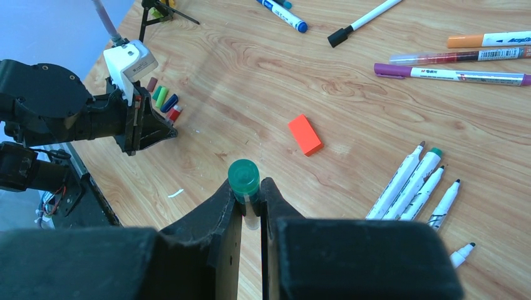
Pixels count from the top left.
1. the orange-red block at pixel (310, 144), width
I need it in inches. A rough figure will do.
1
